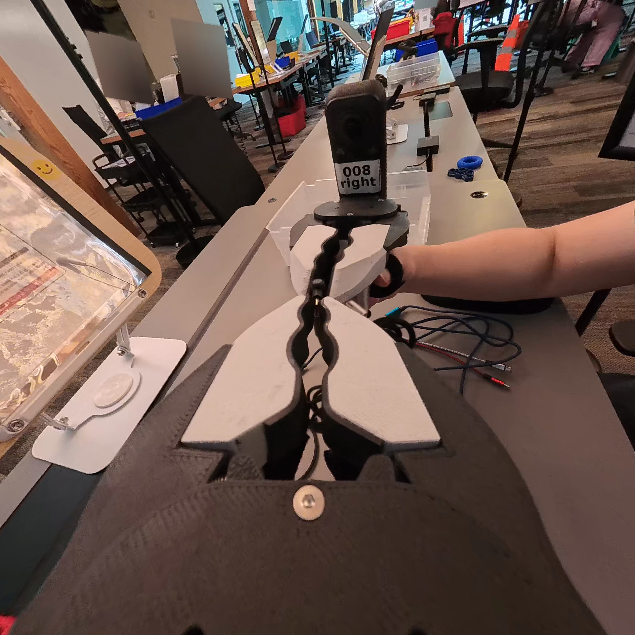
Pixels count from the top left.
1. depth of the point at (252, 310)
~20.5 inches
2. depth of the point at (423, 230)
~19.3 inches
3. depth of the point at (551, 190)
~69.7 inches
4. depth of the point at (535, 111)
~106.3 inches
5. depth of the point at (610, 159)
~72.6 inches
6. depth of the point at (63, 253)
~13.0 inches
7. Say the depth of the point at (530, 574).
~1.7 inches
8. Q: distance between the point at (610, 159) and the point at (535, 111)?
~52.1 inches
